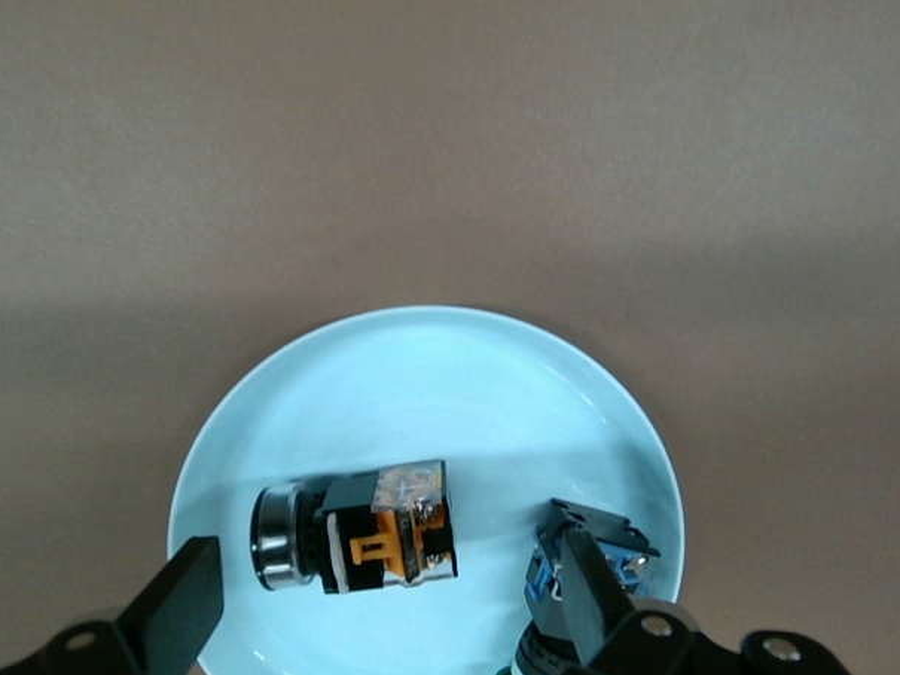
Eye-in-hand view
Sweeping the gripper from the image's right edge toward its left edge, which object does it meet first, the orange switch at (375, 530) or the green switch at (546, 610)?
the green switch
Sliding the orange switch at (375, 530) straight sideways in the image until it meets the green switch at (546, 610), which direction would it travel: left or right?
right
